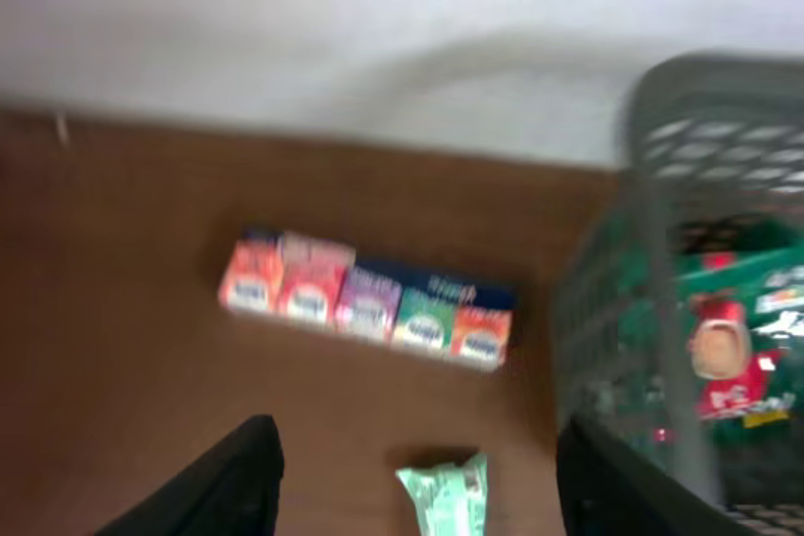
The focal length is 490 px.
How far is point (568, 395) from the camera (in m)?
0.408
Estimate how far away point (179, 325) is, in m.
0.469
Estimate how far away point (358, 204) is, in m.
0.533
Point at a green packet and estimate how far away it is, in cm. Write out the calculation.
Position in the image: (445, 489)
Endpoints: (411, 498), (485, 494)
Apparent size = √((485 − 411)² + (498 − 494)²) = 74 px
Actual size ≈ 6.6 cm
Depth = focal length × actual size / apparent size = 490 × 6.6 / 74 = 43.7 cm
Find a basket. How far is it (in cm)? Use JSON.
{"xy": [766, 136], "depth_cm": 32.3}
